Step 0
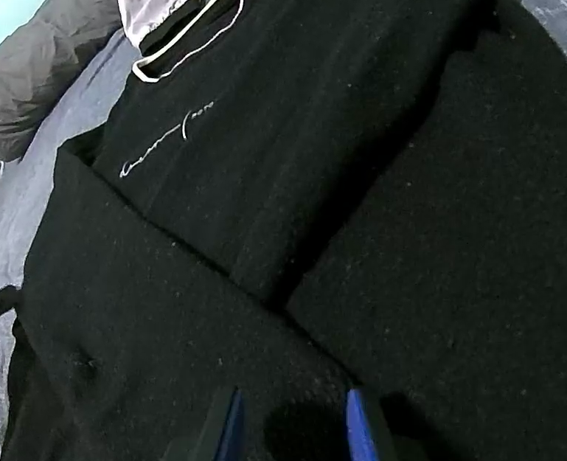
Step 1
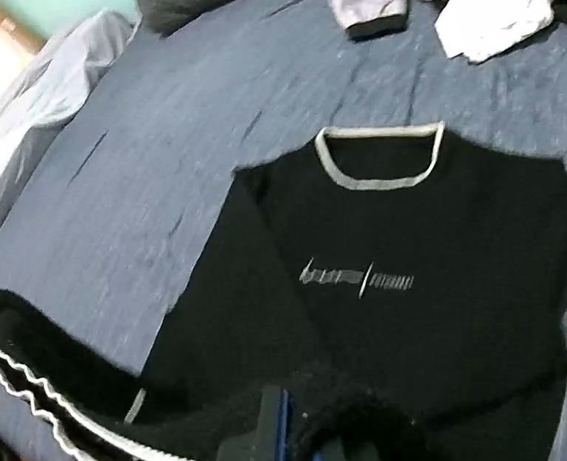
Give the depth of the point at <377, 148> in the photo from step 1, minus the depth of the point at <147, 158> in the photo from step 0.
187mm
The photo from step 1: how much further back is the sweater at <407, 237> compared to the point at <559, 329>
120mm
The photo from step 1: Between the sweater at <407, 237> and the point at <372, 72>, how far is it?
303mm
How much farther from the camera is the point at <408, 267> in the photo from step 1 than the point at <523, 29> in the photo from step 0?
261mm
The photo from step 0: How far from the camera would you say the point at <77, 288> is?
266mm
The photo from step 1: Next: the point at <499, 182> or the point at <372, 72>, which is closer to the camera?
the point at <499, 182>
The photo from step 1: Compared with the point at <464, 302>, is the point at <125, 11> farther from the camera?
yes
